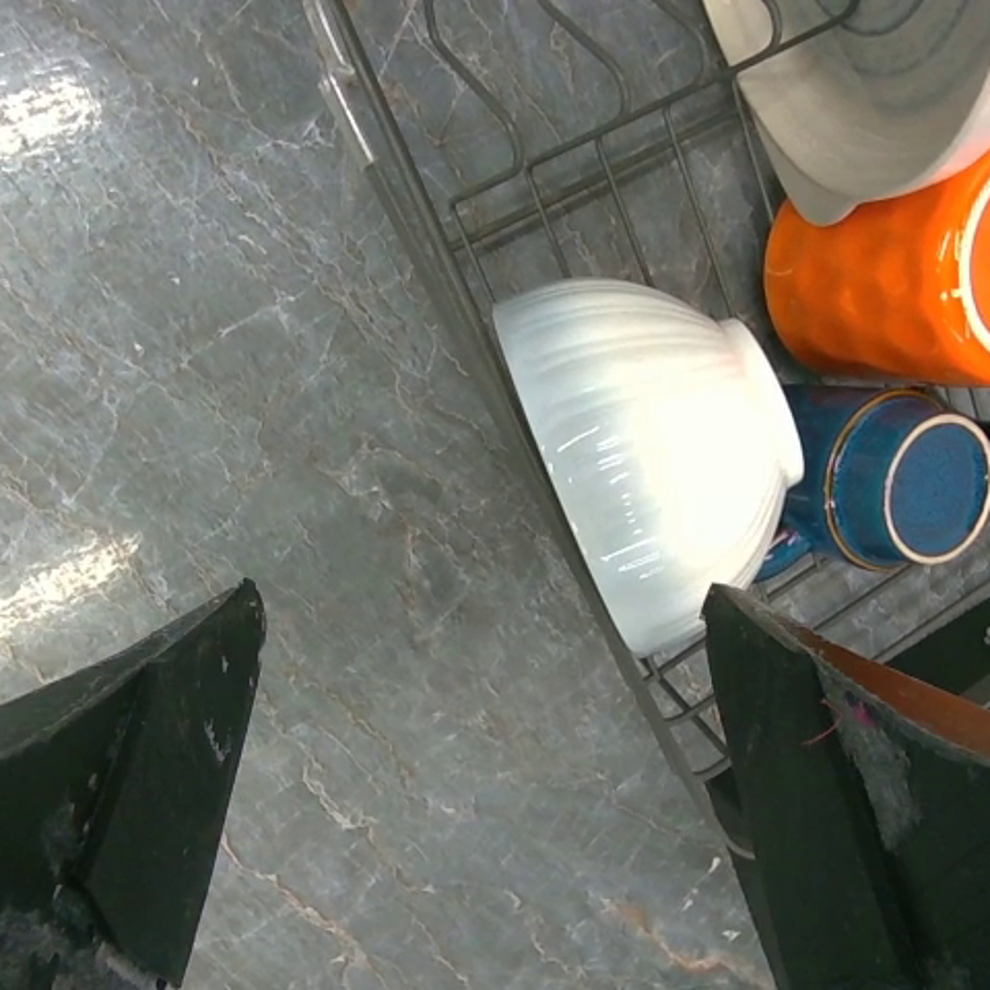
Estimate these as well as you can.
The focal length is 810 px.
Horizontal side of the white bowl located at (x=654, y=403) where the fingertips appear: left
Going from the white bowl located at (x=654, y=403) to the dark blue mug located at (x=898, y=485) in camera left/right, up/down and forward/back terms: 8.9 centimetres to the right, 2.0 centimetres down and 5.3 centimetres forward.
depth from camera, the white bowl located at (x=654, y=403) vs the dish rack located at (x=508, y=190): closer
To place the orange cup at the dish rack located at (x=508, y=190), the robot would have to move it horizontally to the left in the image.
